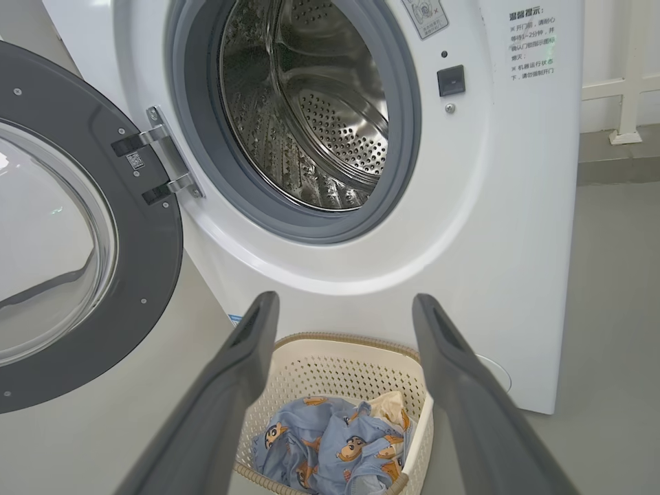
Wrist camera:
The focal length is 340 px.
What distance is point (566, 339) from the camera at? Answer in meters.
about 0.543 m
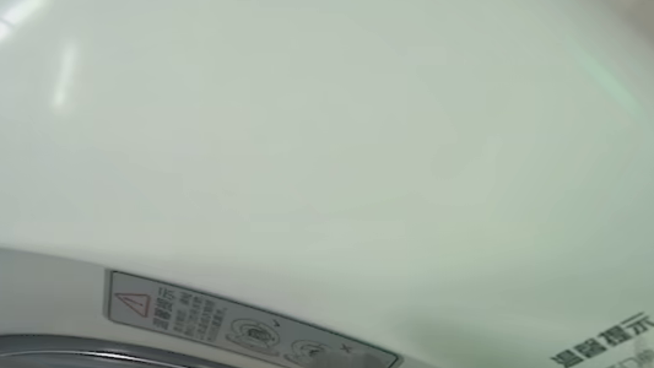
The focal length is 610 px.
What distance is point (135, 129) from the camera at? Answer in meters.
about 0.094 m
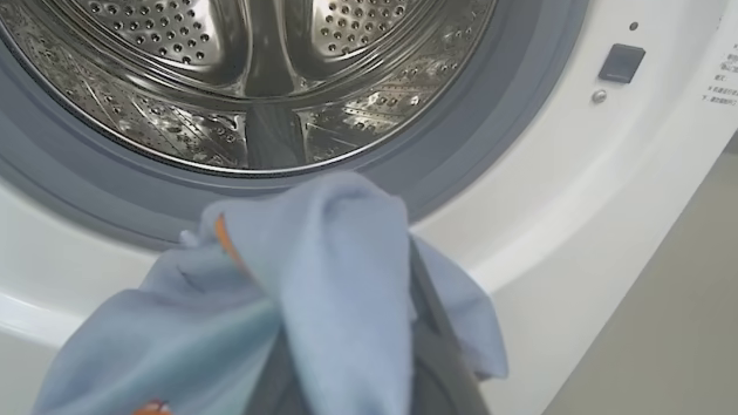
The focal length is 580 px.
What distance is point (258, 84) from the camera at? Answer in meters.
about 0.648 m
